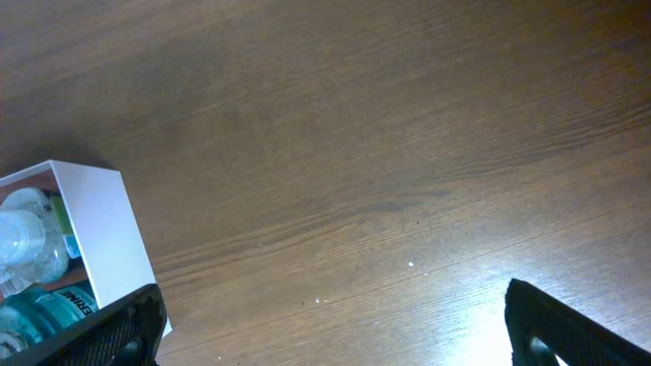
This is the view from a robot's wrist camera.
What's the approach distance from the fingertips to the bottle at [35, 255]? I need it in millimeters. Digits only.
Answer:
137
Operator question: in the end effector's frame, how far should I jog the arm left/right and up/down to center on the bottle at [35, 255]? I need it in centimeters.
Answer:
23 to the left / 9 down
